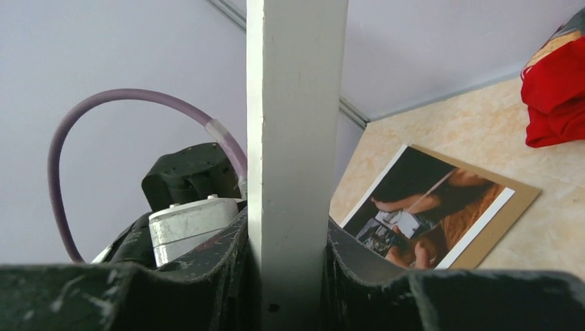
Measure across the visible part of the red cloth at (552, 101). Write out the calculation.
True span ≈ 12.8 cm
Edge pixels: (552, 52), (552, 144)
Span in the image = 144 - 52 = 92 px
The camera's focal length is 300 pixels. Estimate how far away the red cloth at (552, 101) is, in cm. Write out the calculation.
Distance = focal length × true span / span in the image = 300 × 12.8 / 92 = 41.7 cm
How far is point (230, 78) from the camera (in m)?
0.815
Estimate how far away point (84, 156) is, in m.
0.655
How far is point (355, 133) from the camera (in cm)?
97.6
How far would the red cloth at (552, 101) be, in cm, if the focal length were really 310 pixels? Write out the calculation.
Distance = focal length × true span / span in the image = 310 × 12.8 / 92 = 43.1 cm
